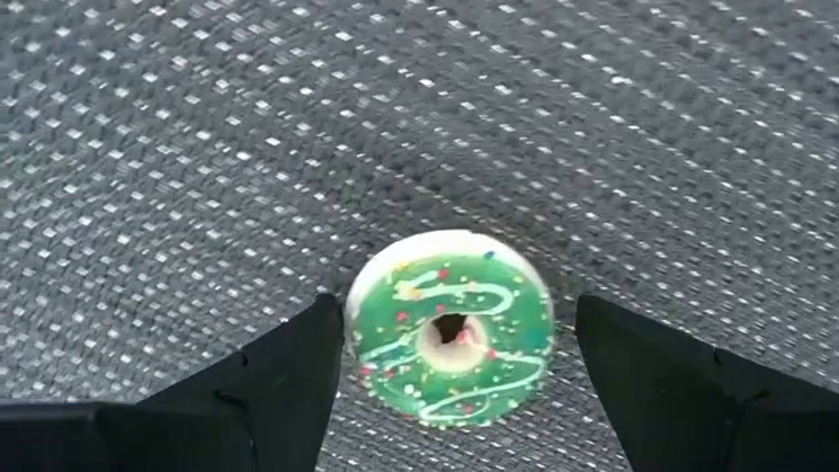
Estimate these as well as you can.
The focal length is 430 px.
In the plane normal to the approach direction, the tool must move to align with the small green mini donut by 0.005 m to the left and 0.010 m up.
